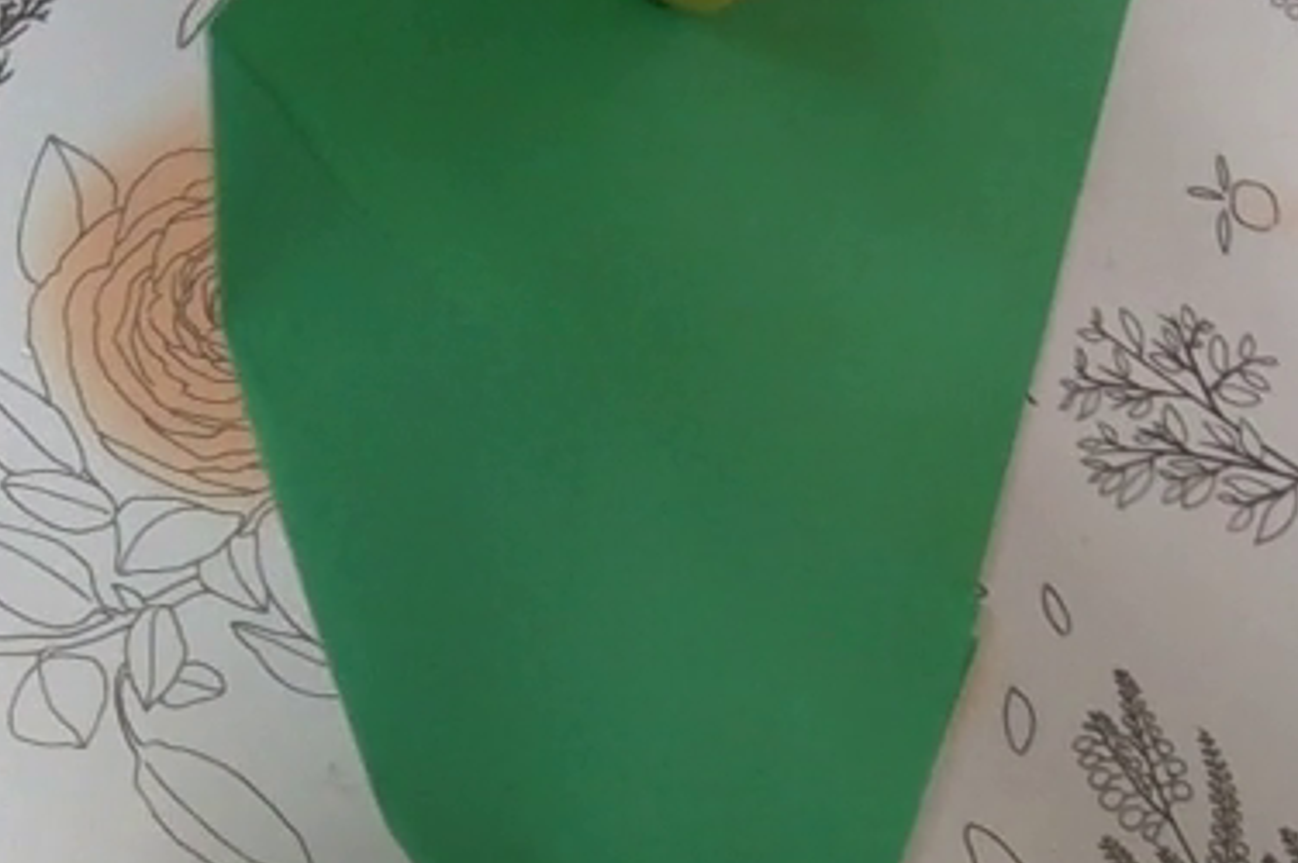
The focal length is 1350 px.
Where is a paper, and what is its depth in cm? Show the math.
Position in the image: (598, 277)
Endpoints: (254, 410), (971, 586)
Size in the image = √((971 − 254)² + (586 − 410)²) = 738 px
Physical size ≈ 7.4 cm
Depth = focal length × physical size / size in the image = 1350 × 7.4 / 738 = 13.5 cm
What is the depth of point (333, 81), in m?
0.13
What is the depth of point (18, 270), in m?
0.14
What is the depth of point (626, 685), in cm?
13.0
